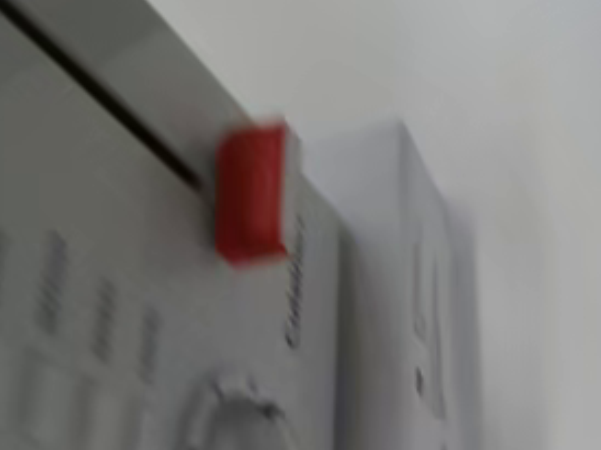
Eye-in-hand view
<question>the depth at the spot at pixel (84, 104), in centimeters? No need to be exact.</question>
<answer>13 centimeters</answer>
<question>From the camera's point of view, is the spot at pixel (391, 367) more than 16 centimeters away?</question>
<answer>Yes</answer>
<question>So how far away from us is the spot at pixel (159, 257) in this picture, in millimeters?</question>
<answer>147 millimeters</answer>
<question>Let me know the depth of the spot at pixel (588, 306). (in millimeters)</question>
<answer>267 millimeters</answer>
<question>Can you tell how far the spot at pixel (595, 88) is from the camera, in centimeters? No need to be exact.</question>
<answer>31 centimeters</answer>
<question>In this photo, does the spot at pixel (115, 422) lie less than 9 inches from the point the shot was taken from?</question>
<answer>Yes</answer>
